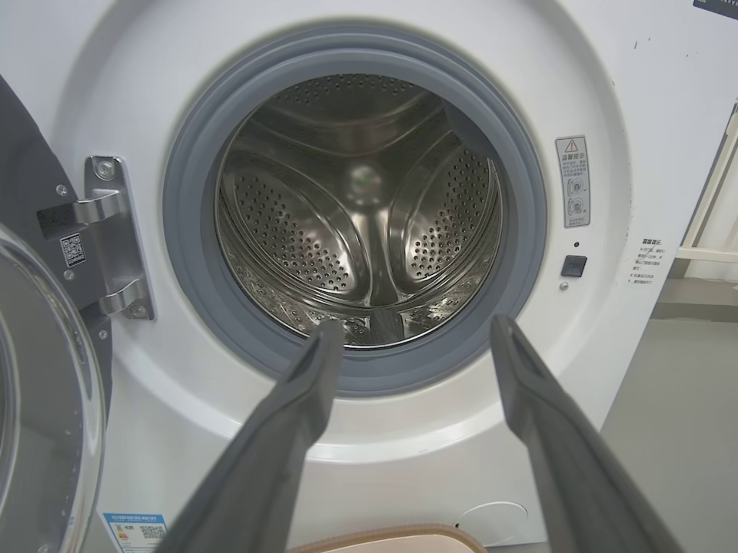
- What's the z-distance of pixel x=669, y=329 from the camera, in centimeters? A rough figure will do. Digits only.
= 114
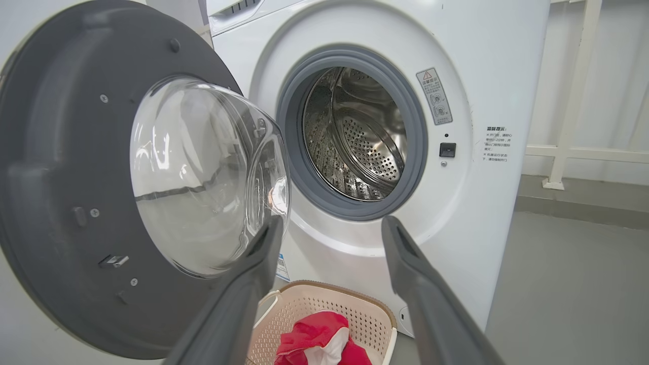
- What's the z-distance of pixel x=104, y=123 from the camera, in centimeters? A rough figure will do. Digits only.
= 21
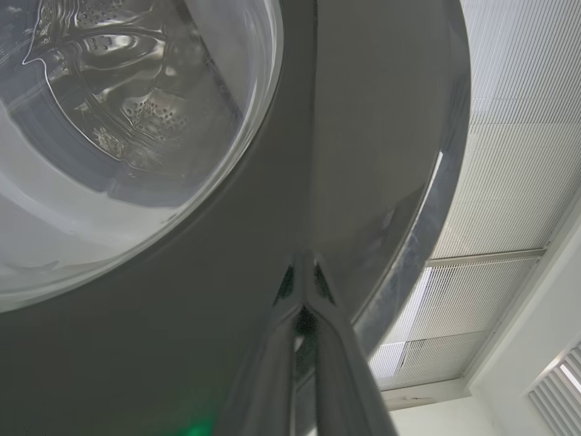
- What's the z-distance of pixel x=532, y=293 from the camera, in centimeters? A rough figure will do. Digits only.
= 193
